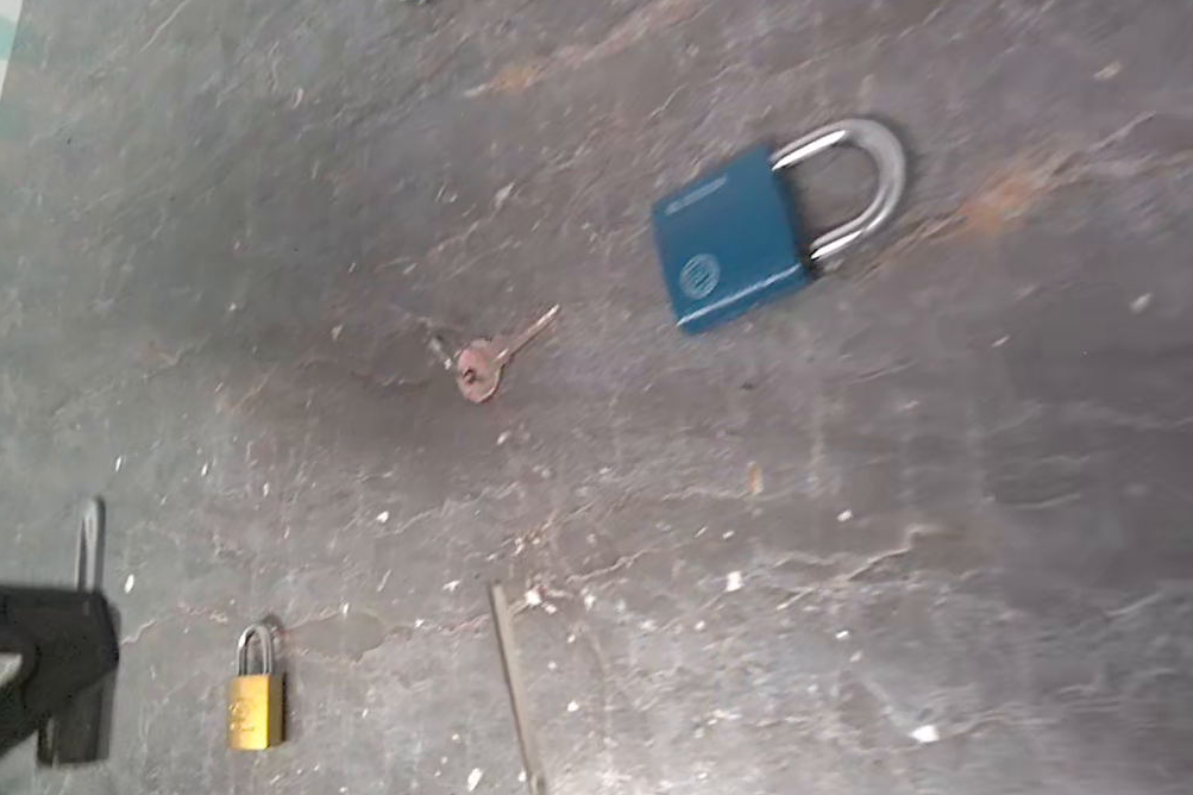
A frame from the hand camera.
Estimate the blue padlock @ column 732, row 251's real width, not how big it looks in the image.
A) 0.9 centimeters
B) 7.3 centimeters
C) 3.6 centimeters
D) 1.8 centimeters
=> C) 3.6 centimeters
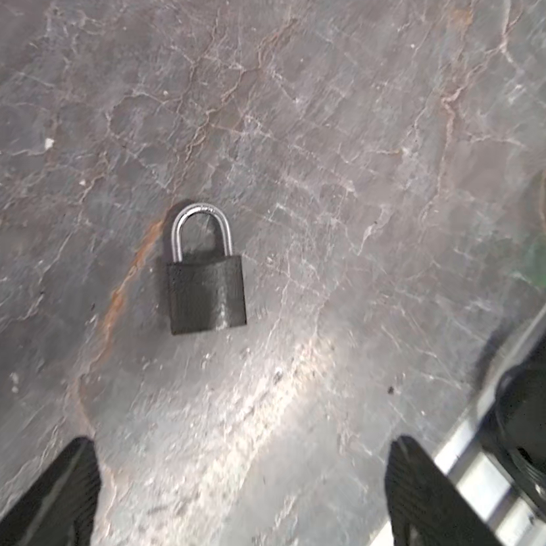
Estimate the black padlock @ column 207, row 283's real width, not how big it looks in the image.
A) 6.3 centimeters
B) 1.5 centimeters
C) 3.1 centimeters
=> C) 3.1 centimeters
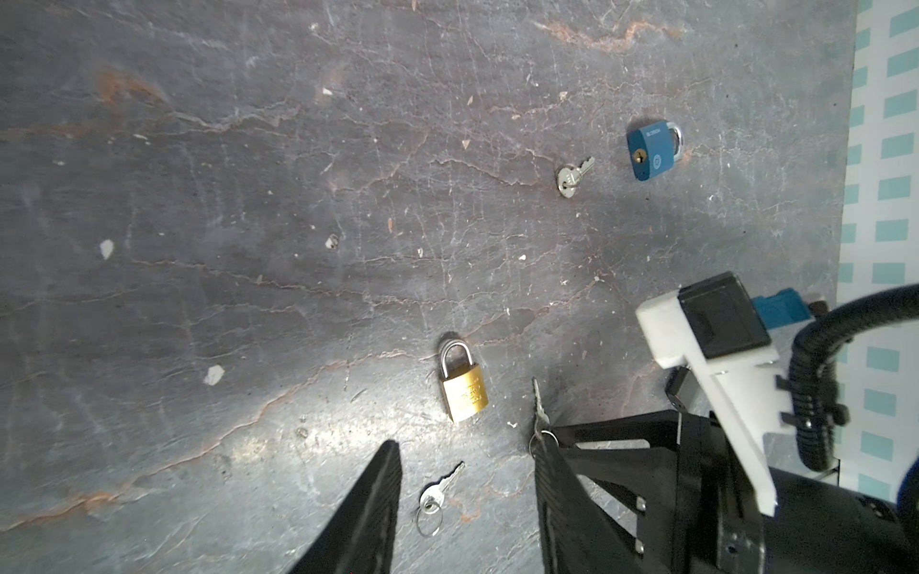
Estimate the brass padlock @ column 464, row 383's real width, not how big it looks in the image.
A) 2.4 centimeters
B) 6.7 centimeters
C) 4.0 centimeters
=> A) 2.4 centimeters
